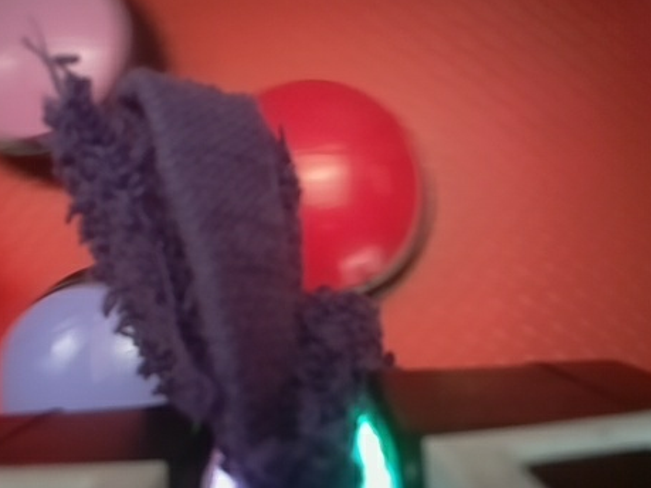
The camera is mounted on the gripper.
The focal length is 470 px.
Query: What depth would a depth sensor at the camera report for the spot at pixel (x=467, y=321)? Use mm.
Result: I'd estimate 180 millimeters.
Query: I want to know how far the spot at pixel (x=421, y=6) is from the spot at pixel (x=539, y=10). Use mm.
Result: Approximately 50 millimeters.
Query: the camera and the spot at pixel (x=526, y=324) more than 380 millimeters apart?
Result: No.
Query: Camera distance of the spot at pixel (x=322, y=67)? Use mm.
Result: I'd say 193 millimeters.
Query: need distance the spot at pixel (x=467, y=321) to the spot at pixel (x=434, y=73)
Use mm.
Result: I get 100 millimeters.
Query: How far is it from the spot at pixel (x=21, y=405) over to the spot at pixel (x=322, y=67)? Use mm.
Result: My estimate is 167 millimeters.
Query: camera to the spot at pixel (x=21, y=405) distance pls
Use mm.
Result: Approximately 142 millimeters.
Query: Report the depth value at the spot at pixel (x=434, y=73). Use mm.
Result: Close to 193 millimeters.
